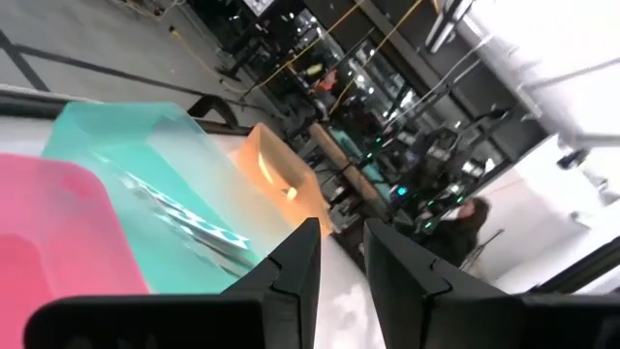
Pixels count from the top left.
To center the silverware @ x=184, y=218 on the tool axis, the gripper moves 162 millimetres to the left and 116 millimetres down.
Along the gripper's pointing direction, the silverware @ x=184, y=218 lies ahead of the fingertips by 233 millimetres.
